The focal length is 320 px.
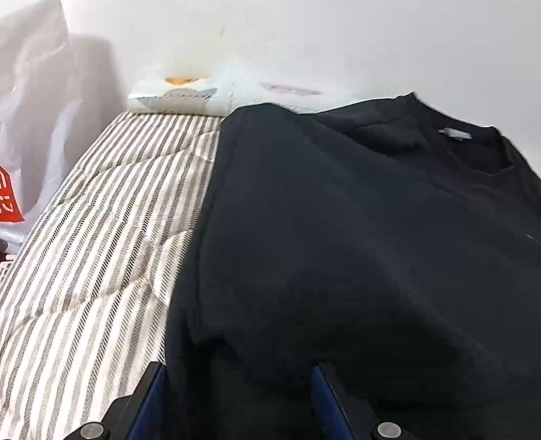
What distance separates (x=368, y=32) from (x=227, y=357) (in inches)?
14.71

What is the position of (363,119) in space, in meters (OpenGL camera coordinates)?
(0.098, 0.109, -0.314)

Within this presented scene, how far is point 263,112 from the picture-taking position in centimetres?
26.7

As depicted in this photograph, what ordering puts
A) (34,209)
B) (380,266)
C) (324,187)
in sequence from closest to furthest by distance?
(380,266) → (324,187) → (34,209)

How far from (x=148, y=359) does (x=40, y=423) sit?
6.4 cm

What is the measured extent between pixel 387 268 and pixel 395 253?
0.025 m

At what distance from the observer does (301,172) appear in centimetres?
21.6

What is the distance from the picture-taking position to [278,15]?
0.311 m

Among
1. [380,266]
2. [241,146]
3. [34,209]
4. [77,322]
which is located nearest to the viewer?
[77,322]

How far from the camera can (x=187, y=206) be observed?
0.718 ft

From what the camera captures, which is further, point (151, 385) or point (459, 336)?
point (459, 336)

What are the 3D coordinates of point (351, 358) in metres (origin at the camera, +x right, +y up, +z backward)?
(0.039, -0.062, -0.132)

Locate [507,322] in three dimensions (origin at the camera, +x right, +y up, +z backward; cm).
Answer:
(17.3, -6.1, -17.3)

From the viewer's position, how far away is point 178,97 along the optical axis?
319mm

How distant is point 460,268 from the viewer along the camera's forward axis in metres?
0.201

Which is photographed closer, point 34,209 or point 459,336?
point 459,336

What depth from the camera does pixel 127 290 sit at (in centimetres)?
15.9

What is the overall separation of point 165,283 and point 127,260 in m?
0.030

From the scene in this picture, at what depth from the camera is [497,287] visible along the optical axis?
0.197 metres

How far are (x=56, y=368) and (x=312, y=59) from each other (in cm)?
38.1

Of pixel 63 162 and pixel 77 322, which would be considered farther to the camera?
pixel 63 162

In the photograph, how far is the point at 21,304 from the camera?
5.34 inches

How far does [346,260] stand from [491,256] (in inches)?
6.28
